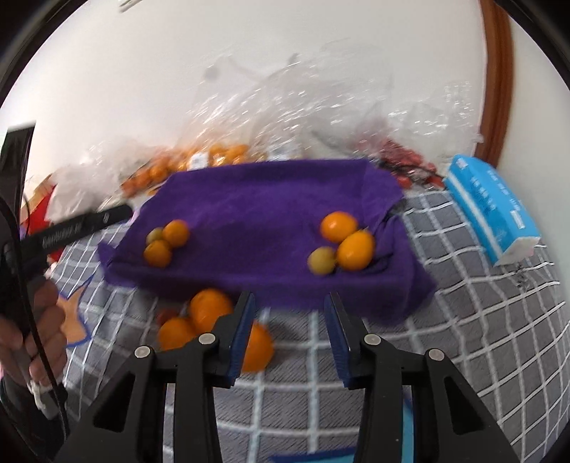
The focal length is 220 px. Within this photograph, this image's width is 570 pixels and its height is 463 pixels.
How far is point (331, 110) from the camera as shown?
0.260 meters

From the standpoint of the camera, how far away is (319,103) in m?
0.261

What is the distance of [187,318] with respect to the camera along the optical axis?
0.163m

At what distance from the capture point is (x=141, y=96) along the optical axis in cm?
34.3

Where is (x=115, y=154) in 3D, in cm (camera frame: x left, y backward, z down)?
(32.8, -29.1, -16.6)

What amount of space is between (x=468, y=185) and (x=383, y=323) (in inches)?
8.58

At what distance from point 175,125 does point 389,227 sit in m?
0.491

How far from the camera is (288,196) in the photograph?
29.9cm

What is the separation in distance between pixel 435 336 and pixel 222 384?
0.558 ft

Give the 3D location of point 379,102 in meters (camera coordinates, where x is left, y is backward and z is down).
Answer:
(-0.118, -0.227, -0.184)

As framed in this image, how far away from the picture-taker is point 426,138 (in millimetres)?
310

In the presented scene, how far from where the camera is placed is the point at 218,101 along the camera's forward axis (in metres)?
0.323

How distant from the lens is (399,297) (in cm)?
15.6

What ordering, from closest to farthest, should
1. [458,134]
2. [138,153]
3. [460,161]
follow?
[460,161] → [458,134] → [138,153]

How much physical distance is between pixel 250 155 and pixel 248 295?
28.2 cm

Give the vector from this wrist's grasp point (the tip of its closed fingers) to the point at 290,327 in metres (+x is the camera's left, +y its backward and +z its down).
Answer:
(0.000, -0.050, 0.036)

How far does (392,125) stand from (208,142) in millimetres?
348

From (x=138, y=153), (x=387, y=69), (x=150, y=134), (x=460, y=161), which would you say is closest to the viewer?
(x=387, y=69)

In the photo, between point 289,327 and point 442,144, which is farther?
point 442,144

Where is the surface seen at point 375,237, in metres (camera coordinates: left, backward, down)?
(-0.086, -0.209, -0.005)

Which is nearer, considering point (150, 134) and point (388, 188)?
point (388, 188)

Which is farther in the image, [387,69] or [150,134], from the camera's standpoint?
[150,134]

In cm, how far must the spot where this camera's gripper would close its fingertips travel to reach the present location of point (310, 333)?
6.1

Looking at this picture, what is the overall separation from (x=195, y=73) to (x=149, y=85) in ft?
0.417

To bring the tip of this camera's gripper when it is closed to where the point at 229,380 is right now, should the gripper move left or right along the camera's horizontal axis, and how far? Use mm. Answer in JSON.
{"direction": "left", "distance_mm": 22}

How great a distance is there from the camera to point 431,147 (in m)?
0.314

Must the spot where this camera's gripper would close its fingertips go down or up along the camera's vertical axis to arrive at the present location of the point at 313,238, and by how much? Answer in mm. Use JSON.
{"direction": "up", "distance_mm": 41}
